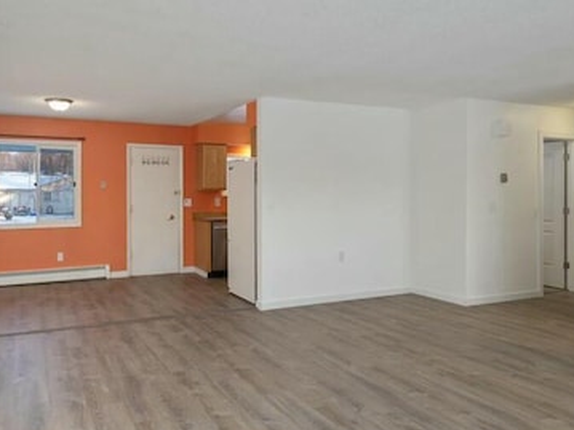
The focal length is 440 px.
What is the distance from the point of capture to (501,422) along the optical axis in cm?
284

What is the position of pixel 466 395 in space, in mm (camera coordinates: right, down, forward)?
(1126, 1175, 3178)

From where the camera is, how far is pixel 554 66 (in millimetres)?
4303

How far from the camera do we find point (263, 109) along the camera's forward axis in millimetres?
5090

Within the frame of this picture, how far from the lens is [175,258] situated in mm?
7213

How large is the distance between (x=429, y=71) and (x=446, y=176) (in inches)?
73.3

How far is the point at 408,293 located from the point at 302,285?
1.64 m

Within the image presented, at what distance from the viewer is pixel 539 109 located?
6212 millimetres

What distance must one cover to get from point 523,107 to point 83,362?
229 inches

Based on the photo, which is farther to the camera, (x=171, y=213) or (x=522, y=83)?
(x=171, y=213)

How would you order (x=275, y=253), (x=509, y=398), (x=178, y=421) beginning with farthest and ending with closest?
(x=275, y=253) > (x=509, y=398) > (x=178, y=421)

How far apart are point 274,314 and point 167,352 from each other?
1.61m

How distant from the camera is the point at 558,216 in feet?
22.8

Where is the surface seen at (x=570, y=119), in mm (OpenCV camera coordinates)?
(3638, -1284, 6543)

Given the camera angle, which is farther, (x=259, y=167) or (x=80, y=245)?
(x=80, y=245)

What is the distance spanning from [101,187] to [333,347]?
174 inches

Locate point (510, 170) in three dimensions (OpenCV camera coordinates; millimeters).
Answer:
(2667, -564, 5979)

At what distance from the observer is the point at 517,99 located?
18.8ft

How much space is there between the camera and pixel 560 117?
6.44 metres

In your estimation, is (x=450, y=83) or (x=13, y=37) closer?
(x=13, y=37)

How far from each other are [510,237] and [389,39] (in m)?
3.68

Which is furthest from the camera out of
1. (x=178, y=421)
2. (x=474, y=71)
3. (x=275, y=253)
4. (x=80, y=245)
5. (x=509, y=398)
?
(x=80, y=245)

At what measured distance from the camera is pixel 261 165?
5100 mm
